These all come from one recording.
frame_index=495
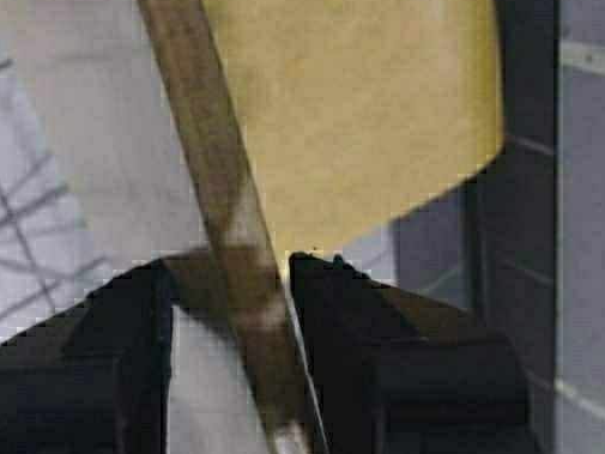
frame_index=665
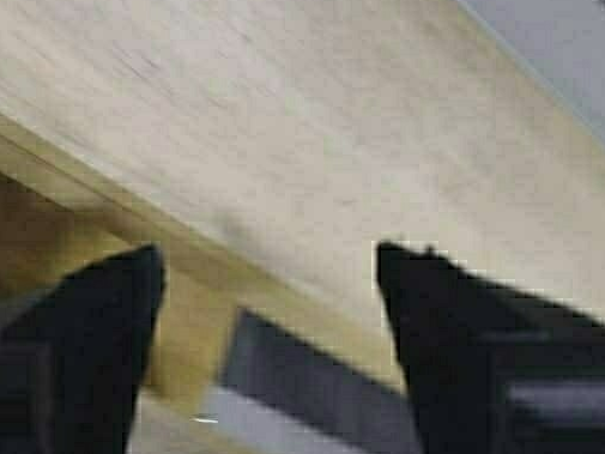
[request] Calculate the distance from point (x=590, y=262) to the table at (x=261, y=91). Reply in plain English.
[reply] The distance separating point (x=590, y=262) and the table at (x=261, y=91) is roughly 524 millimetres.
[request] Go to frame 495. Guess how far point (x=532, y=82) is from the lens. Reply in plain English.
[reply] The distance from the camera to point (x=532, y=82) comes out to 1421 millimetres.
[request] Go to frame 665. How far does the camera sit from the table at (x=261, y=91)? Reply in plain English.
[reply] The depth of the table at (x=261, y=91) is 715 millimetres.
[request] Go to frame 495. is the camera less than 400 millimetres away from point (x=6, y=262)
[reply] nope
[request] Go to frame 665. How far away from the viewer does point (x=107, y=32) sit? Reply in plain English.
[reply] The range from the camera to point (x=107, y=32) is 619 millimetres.
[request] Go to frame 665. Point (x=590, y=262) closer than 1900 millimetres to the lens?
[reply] yep
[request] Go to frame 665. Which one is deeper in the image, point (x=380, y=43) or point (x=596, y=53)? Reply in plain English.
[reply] Depth comparison of point (x=596, y=53) and point (x=380, y=43): the farther is point (x=596, y=53).
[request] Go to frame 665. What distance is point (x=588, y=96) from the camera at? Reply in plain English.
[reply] From where the picture was taken, point (x=588, y=96) is about 1147 millimetres away.
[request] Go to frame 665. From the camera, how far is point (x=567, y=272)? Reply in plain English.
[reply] Along the camera's viewing axis, point (x=567, y=272) is 965 millimetres out.
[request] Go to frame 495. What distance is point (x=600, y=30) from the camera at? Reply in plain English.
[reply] Relative to the camera, point (x=600, y=30) sits at a depth of 1215 millimetres.
